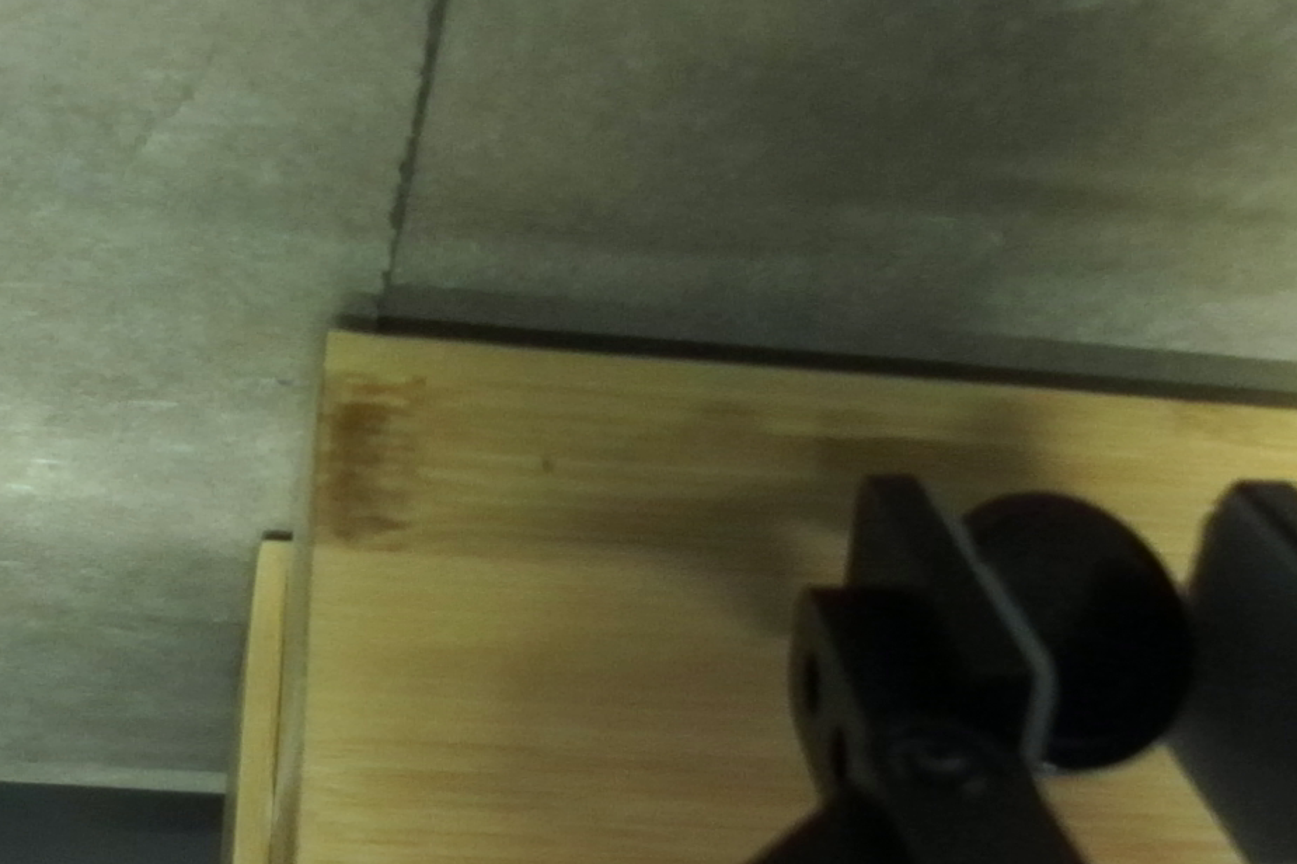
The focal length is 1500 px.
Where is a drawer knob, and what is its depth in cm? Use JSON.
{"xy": [1108, 609], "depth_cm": 15.6}
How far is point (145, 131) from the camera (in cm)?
16.1
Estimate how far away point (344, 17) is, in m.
0.142
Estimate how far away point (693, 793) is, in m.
0.170
